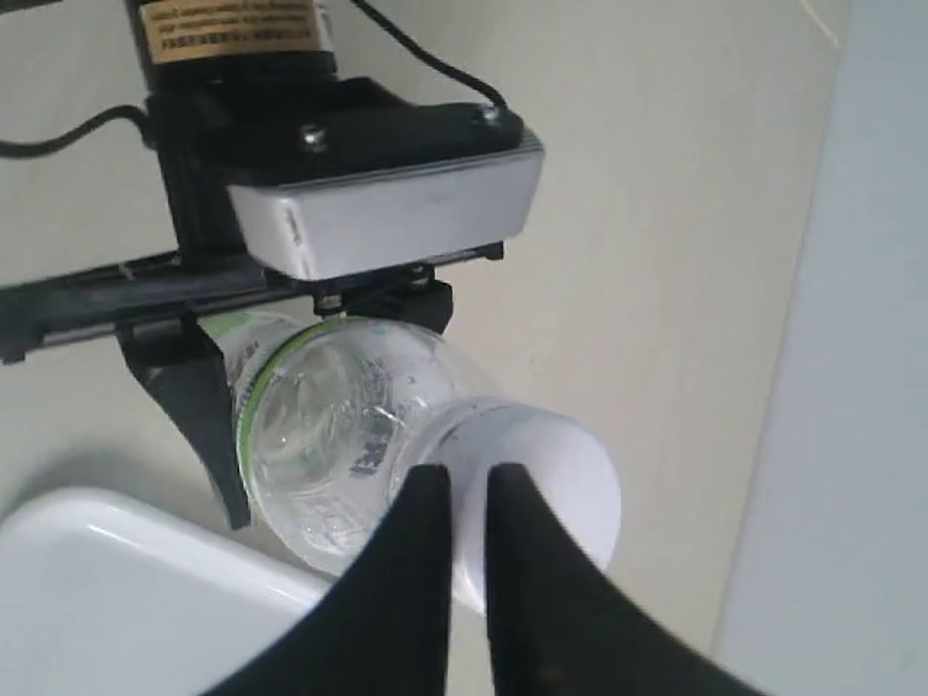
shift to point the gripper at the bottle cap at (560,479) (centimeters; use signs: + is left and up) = -1.5, 0.7
